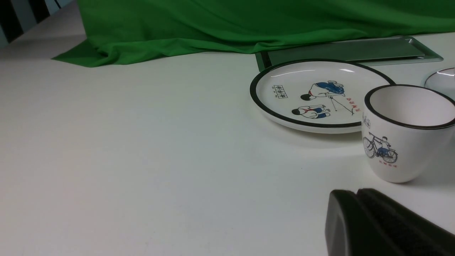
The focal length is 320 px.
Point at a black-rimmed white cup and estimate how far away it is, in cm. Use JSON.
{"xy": [394, 126], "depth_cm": 25.8}
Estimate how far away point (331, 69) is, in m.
0.484
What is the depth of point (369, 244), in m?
0.086
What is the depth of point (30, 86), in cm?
53.7
